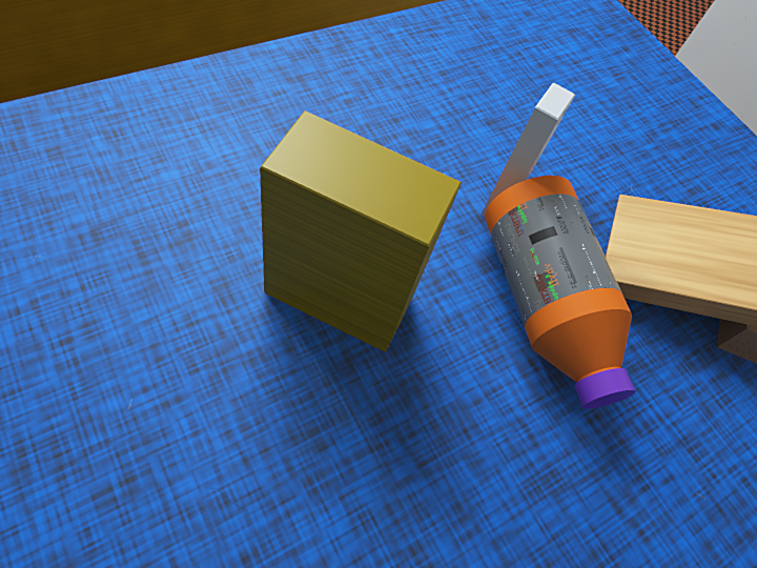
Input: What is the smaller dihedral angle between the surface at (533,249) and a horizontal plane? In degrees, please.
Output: 47 deg
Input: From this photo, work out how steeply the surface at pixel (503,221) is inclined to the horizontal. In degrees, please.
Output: 71 deg
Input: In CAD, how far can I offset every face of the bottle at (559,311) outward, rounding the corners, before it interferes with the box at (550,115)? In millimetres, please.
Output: 5 mm
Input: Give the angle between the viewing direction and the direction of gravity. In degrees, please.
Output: 31 deg
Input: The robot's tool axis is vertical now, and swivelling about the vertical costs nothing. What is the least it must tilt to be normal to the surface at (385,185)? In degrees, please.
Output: 0 deg
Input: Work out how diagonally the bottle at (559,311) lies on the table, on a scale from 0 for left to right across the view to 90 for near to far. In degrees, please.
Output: 77 deg
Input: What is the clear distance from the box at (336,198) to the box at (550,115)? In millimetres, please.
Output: 91 mm
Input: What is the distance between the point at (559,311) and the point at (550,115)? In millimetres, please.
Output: 112 mm
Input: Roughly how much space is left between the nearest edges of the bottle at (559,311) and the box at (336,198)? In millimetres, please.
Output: 58 mm
